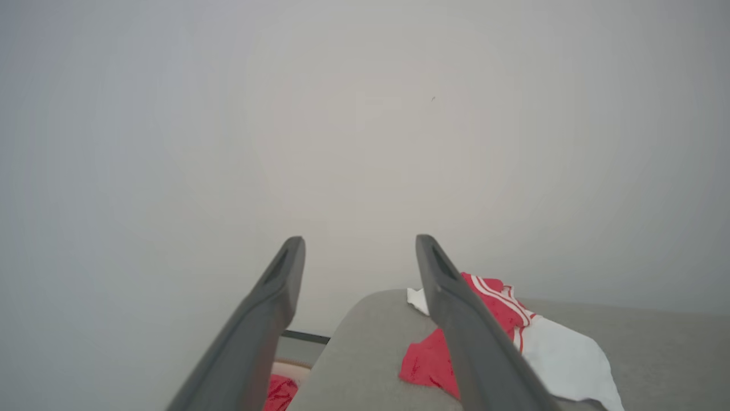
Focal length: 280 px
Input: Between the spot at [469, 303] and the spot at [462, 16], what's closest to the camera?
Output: spot at [469, 303]
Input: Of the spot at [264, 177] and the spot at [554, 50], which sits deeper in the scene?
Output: spot at [264, 177]
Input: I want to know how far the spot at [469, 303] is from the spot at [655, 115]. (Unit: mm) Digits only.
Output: 621
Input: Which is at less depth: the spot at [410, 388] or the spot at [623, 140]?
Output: spot at [410, 388]
